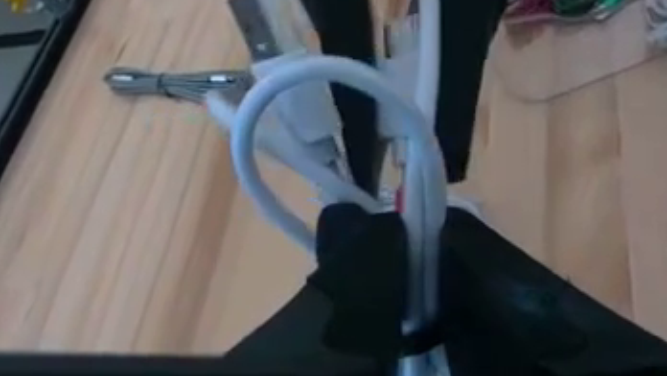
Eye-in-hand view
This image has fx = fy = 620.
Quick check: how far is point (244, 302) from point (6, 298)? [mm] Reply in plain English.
The real-world distance between point (244, 302) and point (6, 298) is approximately 232 mm.
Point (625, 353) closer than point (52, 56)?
yep
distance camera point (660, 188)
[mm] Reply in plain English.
The photo places point (660, 188) at a depth of 393 mm.
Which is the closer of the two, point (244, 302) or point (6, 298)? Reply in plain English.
Checking point (244, 302) against point (6, 298), the one with less depth is point (244, 302).
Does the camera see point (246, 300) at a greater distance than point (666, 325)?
yep
